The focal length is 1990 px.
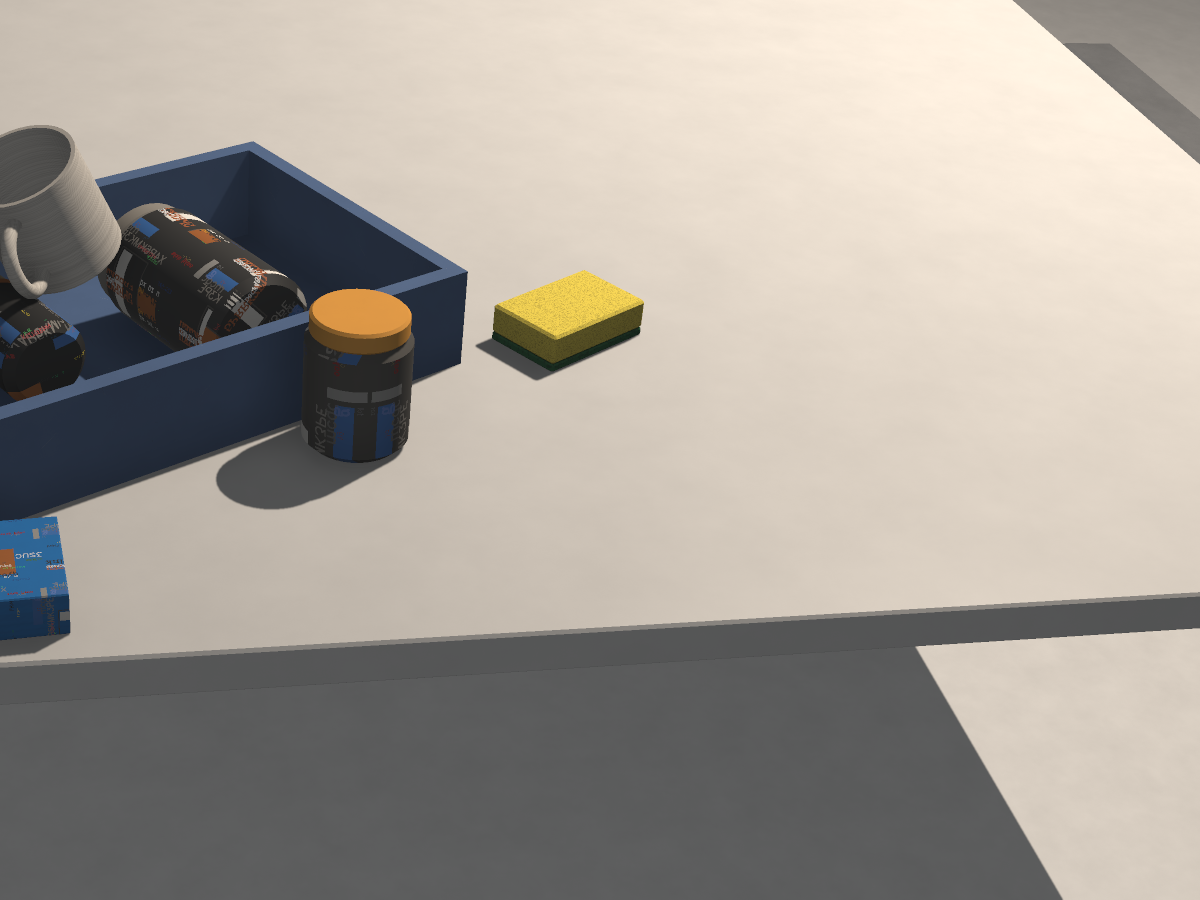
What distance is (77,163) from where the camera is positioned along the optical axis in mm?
1319

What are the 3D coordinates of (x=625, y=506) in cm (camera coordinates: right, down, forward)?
(1.7, 3.7, 130.4)

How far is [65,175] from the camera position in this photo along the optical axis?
130.6cm

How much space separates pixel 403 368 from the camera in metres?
1.289

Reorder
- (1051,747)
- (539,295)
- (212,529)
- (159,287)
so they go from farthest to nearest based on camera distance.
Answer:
(1051,747), (539,295), (159,287), (212,529)

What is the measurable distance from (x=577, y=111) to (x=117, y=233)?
61.2cm

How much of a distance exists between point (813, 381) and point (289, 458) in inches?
15.84

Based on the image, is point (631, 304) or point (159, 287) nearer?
point (159, 287)

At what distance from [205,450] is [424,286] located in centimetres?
19.3

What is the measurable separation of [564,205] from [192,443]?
0.505 m

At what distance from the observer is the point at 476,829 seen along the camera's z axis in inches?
84.13

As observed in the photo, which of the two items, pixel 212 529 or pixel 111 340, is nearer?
pixel 212 529

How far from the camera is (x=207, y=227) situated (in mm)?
1393

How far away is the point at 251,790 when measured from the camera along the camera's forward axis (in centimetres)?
215.2

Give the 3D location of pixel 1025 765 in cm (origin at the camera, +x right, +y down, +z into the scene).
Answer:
(49.8, 36.9, 232.5)

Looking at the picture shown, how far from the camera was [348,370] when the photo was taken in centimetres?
127.1

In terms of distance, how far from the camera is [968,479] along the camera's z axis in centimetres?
137.9
